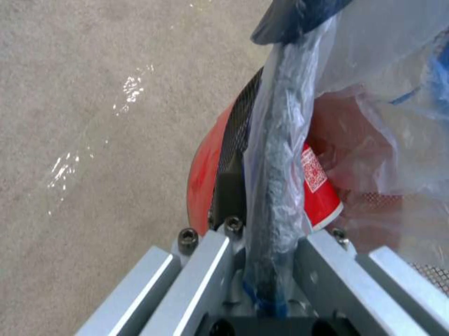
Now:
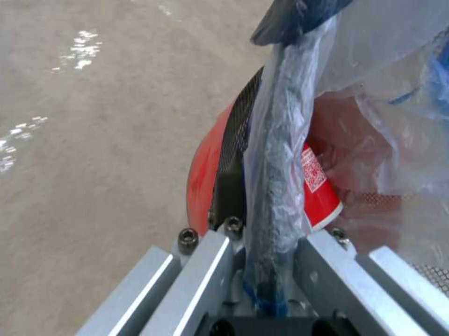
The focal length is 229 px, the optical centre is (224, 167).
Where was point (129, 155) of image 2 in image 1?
[186, 159]
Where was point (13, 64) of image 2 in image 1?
[94, 69]
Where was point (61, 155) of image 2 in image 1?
[129, 152]
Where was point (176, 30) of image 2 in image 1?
[228, 49]
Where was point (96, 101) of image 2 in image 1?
[159, 107]
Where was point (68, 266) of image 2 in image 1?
[132, 253]
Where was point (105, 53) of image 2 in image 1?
[168, 65]
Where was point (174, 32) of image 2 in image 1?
[226, 51]
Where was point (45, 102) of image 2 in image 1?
[118, 104]
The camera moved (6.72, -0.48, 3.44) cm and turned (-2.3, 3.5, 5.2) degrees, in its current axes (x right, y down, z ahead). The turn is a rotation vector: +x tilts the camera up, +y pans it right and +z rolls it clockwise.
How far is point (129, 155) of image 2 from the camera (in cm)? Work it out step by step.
In image 1: (186, 159)
Lens distortion: small
With the camera's turn undone = (186, 159) rotated by (2.3, -3.5, -5.2) degrees = (170, 154)
Shift in x = 170 − 129 = 41 px
Pixels from centre = 170 − 224 = -54 px
Depth = (focal length × move right − pixels from centre × move ahead) ÷ shift = (229 × 6.72 − (-54) × 3.44) ÷ 41 = (1538.88 − (-185.76)) ÷ 41 = 1724.64 ÷ 41 = 42.1 cm
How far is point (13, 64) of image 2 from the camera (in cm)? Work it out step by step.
In image 1: (94, 69)
Lens distortion: small, but non-square pixels can throw off triangulation
Depth ≈ 38.0 cm
